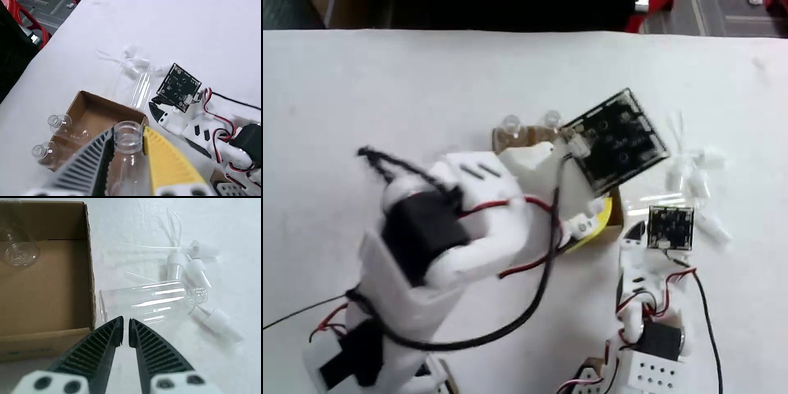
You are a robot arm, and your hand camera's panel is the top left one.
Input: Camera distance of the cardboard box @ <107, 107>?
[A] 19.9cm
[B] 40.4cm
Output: B
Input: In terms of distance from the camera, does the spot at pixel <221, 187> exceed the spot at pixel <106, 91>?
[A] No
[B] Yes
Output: A
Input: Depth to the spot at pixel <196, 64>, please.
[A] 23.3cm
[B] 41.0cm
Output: B
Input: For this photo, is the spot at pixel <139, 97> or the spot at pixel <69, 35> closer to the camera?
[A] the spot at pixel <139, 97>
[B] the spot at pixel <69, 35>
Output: A
